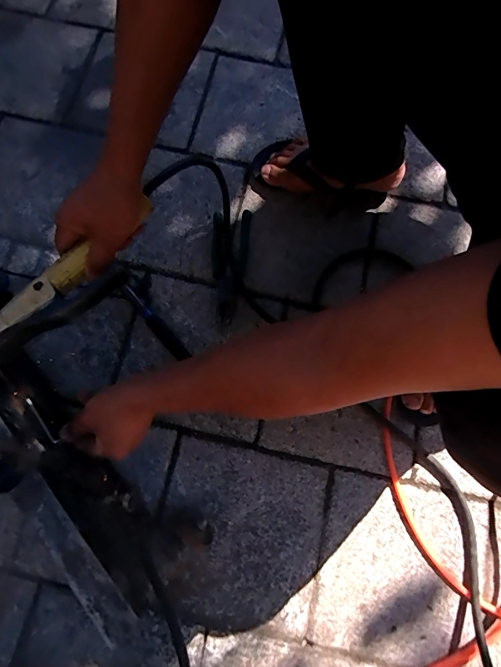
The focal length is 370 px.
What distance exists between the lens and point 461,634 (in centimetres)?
53.4

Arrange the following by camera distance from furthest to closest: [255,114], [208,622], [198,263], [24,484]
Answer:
[255,114] → [198,263] → [208,622] → [24,484]

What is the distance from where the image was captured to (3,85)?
2.435ft

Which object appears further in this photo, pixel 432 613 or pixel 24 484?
pixel 432 613

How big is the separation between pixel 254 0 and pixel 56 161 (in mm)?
521

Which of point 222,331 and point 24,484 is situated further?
point 222,331

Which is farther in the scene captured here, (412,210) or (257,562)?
(412,210)

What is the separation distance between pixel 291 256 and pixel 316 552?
0.48 m

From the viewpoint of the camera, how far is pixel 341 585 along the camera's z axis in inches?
21.66

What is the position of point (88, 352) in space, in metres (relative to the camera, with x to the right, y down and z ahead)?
(-0.271, 0.032, 0.627)

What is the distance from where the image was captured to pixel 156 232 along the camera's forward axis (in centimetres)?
68.3

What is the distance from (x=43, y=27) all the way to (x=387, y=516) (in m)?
1.13

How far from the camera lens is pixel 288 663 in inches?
20.65

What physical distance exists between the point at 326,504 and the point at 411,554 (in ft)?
0.47

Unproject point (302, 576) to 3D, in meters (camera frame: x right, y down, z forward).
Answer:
(0.077, 0.360, 0.555)

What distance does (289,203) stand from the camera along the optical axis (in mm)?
702

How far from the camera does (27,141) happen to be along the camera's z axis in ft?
2.36

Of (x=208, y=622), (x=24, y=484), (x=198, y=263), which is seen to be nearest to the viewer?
(x=24, y=484)

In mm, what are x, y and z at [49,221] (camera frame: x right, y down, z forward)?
(-368, -206, 687)

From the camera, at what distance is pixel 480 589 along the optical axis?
54.8cm

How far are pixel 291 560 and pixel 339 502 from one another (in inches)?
4.37

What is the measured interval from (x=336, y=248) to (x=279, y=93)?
0.35 meters

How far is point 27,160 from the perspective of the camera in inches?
28.14
